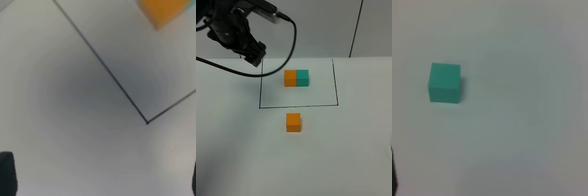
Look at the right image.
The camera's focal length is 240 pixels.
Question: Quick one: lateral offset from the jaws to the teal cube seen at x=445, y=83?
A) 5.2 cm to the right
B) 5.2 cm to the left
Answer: B)

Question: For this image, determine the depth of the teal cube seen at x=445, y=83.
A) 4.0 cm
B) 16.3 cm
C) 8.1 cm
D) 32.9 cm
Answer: D)

